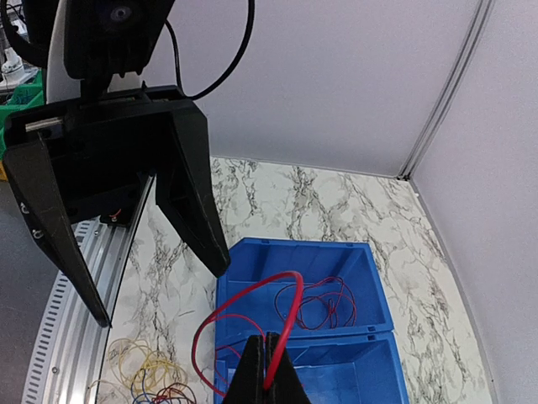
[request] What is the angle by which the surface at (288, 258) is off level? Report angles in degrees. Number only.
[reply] 88
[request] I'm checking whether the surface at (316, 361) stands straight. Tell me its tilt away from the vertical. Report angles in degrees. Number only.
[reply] 3
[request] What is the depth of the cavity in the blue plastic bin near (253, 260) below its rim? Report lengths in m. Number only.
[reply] 0.112
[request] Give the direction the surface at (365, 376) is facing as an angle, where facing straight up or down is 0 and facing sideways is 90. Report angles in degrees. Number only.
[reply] 89
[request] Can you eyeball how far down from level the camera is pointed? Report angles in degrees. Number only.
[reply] 44
